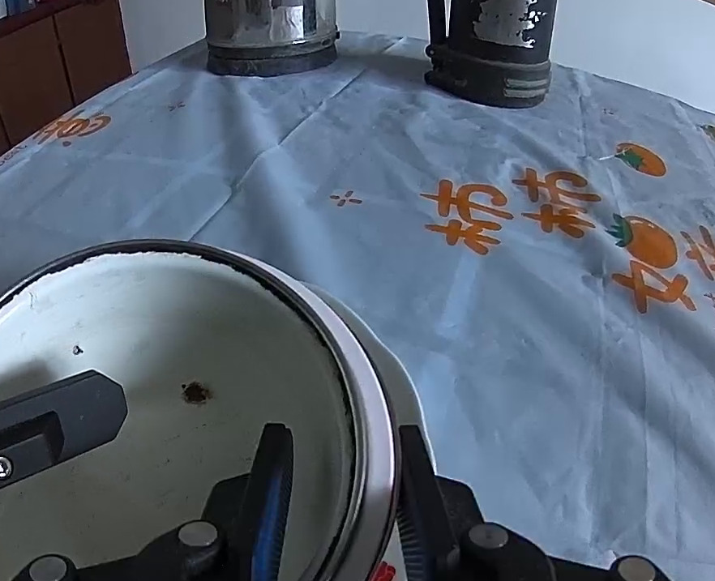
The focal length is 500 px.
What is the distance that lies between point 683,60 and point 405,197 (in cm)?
163.5

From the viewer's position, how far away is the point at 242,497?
91 millimetres

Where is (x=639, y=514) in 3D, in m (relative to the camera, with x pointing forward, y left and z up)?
(0.168, -0.118, -0.091)

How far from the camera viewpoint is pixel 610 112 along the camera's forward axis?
48.5 cm

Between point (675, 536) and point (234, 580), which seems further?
point (675, 536)

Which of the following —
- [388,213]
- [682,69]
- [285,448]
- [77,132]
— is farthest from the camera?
[682,69]

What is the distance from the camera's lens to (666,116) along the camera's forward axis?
0.506 m

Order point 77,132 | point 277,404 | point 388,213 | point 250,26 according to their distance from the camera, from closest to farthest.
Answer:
point 277,404 < point 388,213 < point 77,132 < point 250,26

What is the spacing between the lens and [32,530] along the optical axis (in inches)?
4.33

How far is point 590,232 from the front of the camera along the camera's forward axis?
0.306 meters

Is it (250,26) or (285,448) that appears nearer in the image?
(285,448)

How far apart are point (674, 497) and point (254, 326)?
0.620 feet

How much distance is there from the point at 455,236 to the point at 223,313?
0.192m

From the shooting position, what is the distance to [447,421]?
202mm

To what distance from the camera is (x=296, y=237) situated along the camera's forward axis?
291mm

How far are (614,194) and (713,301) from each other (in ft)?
0.396

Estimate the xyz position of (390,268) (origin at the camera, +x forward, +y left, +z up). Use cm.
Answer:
(27.2, -1.8, 1.2)

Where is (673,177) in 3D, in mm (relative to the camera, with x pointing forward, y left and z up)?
(381, -289, 105)

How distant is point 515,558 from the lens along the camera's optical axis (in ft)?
0.232

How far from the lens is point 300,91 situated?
47.0 centimetres

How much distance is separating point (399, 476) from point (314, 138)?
1.098 ft

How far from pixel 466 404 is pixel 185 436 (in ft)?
0.399

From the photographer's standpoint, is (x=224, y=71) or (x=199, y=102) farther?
(x=224, y=71)
